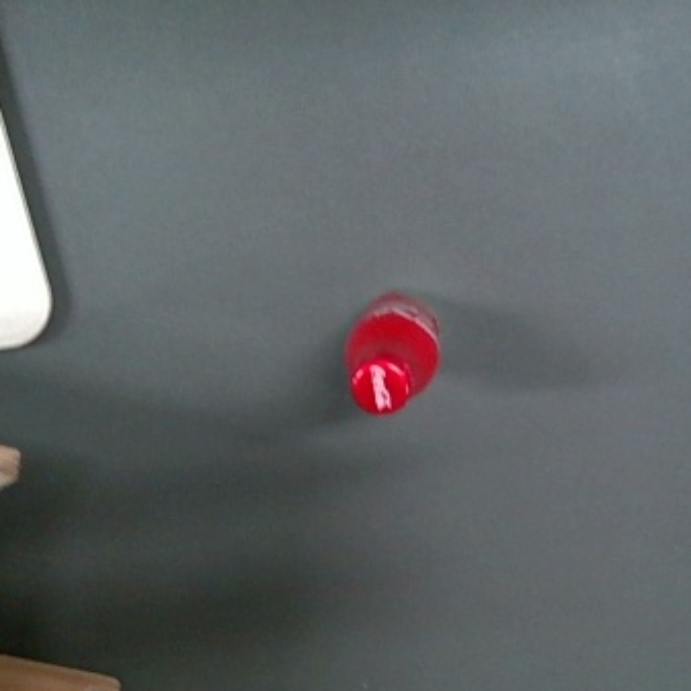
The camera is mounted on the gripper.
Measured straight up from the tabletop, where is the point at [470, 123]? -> approximately 0.0 cm
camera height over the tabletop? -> approximately 55.2 cm
